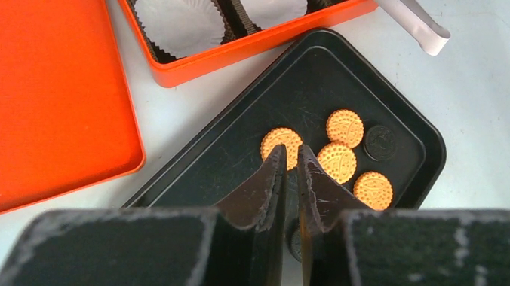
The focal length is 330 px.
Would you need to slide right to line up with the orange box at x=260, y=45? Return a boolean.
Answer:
False
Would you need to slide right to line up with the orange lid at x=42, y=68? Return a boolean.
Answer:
False
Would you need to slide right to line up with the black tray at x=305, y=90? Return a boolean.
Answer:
True
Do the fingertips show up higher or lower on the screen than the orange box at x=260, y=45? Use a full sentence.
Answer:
In the image, the fingertips appear lower than the orange box at x=260, y=45.
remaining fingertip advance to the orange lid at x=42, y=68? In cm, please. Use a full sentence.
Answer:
In the gripper's forward direction, the gap from the tips to the orange lid at x=42, y=68 measures 15.7 cm.
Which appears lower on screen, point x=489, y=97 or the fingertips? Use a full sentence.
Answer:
The fingertips are lower in the shot.
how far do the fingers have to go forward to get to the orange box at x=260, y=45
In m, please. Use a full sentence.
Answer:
The orange box at x=260, y=45 lies ahead of the gripper tips, along the gripper axis, by 0.209 m.
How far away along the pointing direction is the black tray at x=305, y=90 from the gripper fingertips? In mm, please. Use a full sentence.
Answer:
The black tray at x=305, y=90 lies ahead of the gripper tips, along the gripper axis, by 194 mm.
